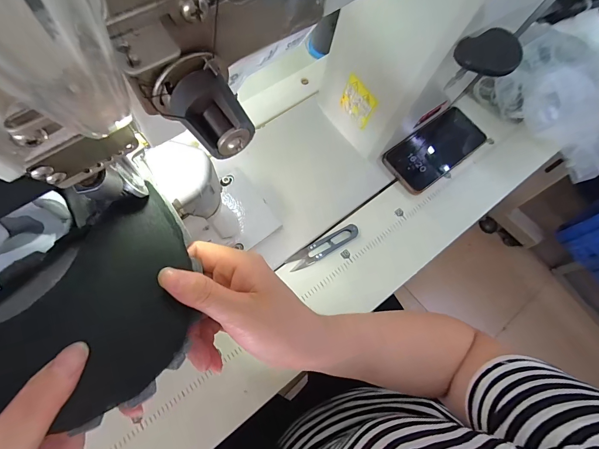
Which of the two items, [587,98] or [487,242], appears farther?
[487,242]

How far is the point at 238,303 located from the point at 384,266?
24.7 centimetres

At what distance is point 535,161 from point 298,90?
0.37 m

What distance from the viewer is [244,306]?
20.7 centimetres

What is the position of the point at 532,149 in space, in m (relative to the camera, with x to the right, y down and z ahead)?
(0.348, -0.113, 0.472)

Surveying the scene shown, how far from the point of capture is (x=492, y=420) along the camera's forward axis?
0.794ft

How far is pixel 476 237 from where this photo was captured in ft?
4.06

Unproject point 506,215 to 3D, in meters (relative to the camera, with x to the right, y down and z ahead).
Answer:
(0.751, -0.033, 1.149)

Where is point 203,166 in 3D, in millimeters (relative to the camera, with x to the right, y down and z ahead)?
(-75, -45, 246)

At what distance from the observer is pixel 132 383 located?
184 millimetres

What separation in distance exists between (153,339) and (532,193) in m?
1.19

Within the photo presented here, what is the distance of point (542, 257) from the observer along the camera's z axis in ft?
4.15

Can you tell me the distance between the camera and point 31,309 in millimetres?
185

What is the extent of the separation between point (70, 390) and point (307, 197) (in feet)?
1.09

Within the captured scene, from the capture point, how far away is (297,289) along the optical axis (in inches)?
15.87

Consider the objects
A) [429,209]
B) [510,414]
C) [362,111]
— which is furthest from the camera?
[429,209]

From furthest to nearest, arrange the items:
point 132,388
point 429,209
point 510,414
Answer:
point 429,209 → point 510,414 → point 132,388

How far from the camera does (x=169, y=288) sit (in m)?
0.20

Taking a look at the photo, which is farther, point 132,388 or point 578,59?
point 578,59

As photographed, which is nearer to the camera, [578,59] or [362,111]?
[362,111]

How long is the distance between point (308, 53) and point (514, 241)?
1.09 metres

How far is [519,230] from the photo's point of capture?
1151mm

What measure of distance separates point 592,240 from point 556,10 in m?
0.83
